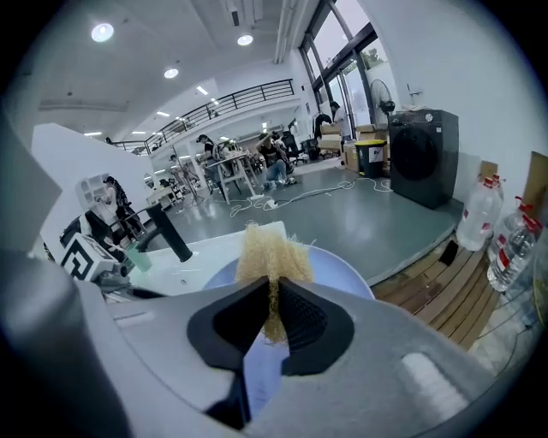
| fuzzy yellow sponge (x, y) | (269, 253) |
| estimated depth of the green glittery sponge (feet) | Can't see any green glittery sponge. |
